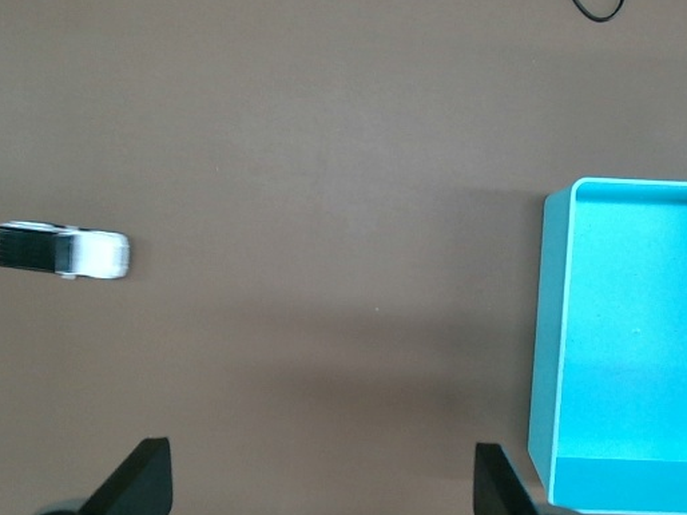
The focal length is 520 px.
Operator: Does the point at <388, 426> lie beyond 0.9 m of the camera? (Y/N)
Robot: N
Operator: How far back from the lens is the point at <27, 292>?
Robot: About 0.600 m
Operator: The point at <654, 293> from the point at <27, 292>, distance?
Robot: About 0.708 m
